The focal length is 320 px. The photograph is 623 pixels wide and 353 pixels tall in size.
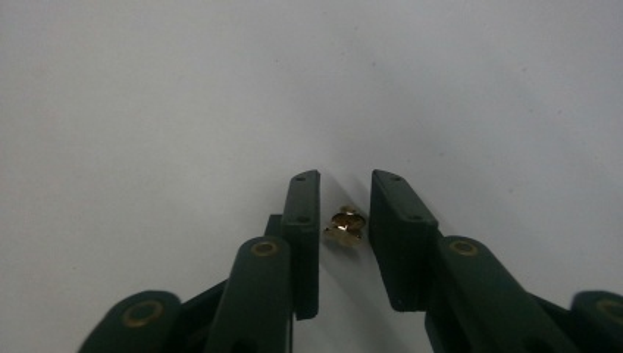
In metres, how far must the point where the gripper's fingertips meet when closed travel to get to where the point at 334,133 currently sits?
0.02

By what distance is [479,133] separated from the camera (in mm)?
113

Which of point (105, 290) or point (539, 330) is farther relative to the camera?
point (105, 290)

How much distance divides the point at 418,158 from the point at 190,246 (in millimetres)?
84

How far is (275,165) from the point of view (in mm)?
112

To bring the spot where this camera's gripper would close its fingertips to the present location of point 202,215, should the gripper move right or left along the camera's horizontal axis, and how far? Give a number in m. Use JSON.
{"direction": "left", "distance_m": 0.046}

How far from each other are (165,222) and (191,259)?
0.61 inches

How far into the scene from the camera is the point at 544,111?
115mm

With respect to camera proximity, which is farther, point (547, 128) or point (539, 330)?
point (547, 128)

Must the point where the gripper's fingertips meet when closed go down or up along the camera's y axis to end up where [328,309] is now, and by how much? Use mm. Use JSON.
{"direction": "down", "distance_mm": 35}

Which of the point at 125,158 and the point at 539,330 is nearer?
the point at 539,330

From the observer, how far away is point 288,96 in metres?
0.12

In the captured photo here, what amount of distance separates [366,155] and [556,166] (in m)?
0.07

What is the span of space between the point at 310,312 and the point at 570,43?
0.443 feet

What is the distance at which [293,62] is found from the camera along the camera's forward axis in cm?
11.8

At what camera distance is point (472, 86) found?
0.381 ft

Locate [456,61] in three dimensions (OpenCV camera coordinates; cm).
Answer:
(5.4, -4.3, 11.8)

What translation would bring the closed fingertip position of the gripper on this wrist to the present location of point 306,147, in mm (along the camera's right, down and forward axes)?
(-10, -19, 0)

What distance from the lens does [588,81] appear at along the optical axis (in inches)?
4.58

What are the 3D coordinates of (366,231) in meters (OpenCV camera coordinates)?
(0.019, 0.018, 0.108)

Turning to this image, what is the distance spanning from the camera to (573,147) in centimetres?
11.3

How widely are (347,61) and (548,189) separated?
84mm

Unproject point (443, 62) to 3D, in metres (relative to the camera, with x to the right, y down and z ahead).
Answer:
(0.049, -0.043, 0.118)

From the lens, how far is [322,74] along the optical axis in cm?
11.7

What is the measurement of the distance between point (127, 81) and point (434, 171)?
0.379 ft
